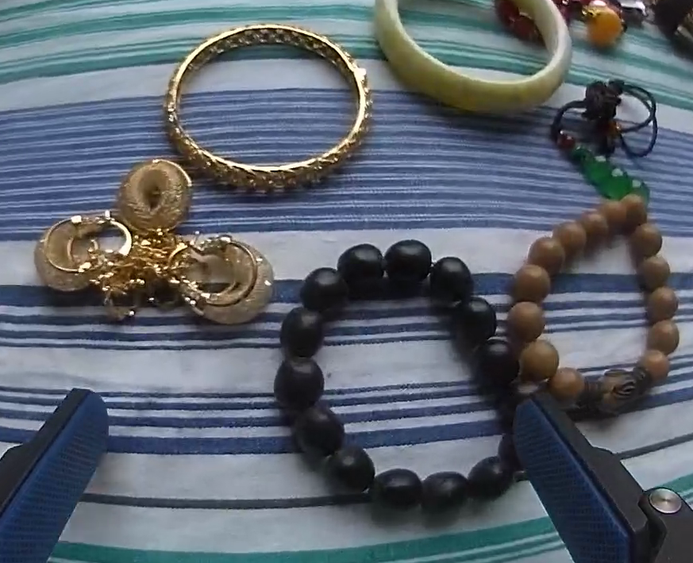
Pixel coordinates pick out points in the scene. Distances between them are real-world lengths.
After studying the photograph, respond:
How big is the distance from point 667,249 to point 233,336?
0.162 m

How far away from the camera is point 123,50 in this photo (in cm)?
16.4

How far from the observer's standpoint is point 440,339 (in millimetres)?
138

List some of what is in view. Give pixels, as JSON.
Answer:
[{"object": "gold bangle", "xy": [269, 109]}, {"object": "black bead bracelet", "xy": [376, 366]}, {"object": "brown wooden bead bracelet", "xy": [598, 303]}, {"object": "pale jade bangle", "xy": [471, 33]}]

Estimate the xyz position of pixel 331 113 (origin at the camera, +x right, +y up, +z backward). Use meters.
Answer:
(-0.005, 0.057, -0.161)

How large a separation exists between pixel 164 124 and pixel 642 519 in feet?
0.560

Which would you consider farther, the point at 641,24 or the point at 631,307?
the point at 641,24

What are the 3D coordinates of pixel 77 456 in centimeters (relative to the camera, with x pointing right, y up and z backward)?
(-5.7, -3.9, -9.0)

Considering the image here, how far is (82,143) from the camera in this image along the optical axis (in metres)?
0.149

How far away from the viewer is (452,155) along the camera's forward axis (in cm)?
16.0

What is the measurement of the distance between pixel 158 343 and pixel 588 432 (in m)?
0.130

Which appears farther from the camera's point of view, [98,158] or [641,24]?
[641,24]

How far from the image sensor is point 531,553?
4.74 inches

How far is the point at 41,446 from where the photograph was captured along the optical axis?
0.258 feet

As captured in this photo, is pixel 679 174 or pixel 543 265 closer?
pixel 543 265

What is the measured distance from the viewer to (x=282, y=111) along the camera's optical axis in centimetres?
16.0

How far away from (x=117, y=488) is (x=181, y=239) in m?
0.072

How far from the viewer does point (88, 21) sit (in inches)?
6.55
